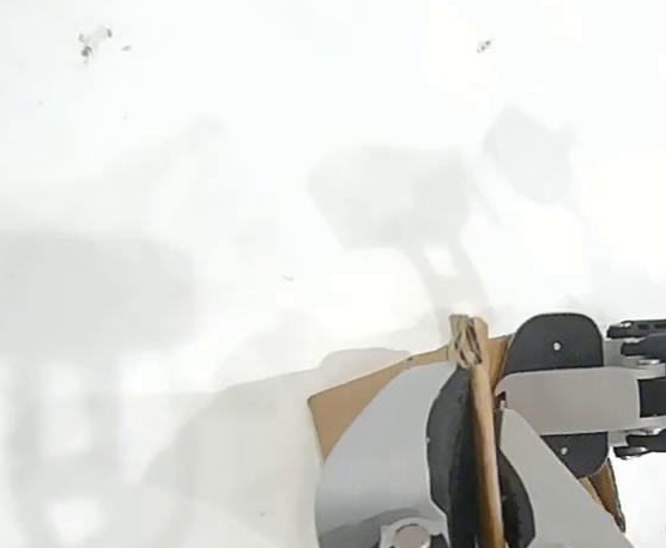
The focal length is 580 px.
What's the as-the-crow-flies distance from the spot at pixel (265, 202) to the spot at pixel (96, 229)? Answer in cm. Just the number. 6.0
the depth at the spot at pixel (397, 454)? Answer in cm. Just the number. 9.6
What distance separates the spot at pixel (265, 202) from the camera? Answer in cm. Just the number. 24.8
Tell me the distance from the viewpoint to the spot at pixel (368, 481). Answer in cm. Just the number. 9.5
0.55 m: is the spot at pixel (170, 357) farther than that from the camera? no
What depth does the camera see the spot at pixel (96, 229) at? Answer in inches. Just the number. 8.7
